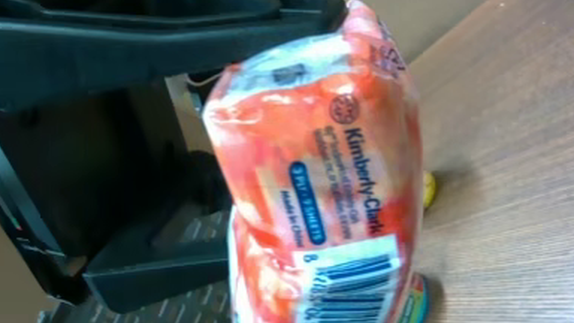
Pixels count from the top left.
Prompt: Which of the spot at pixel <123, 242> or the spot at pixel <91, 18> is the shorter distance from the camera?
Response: the spot at pixel <91, 18>

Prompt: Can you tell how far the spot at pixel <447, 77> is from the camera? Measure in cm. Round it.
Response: approx. 55 cm

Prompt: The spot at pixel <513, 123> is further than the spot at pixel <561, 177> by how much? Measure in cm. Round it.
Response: approx. 8 cm

